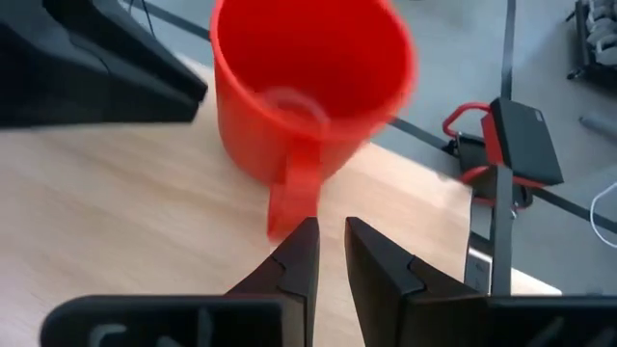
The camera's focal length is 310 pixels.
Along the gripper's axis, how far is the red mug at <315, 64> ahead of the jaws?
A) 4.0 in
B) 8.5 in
A
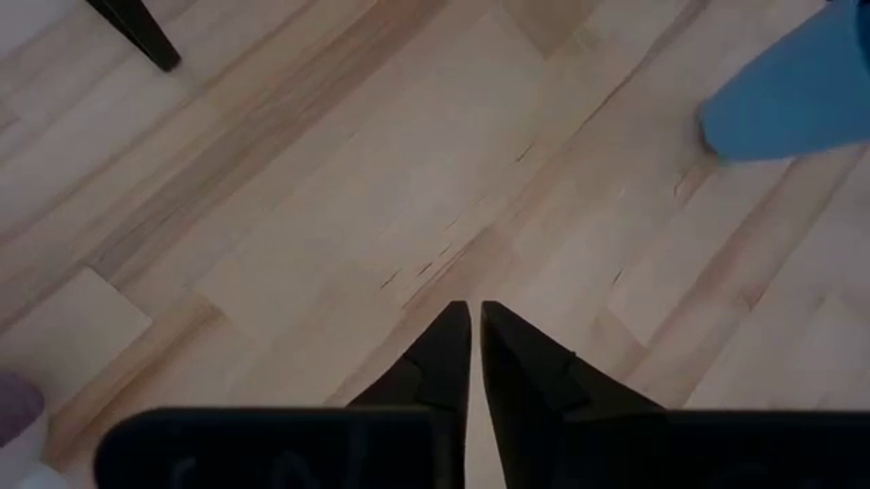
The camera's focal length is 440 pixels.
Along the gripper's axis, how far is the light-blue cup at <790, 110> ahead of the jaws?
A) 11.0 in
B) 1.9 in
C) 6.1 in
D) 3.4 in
C
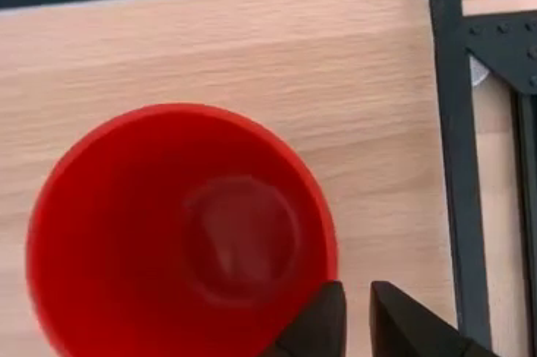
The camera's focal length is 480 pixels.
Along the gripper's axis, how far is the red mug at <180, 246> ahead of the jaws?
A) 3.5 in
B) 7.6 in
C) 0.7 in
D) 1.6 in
A
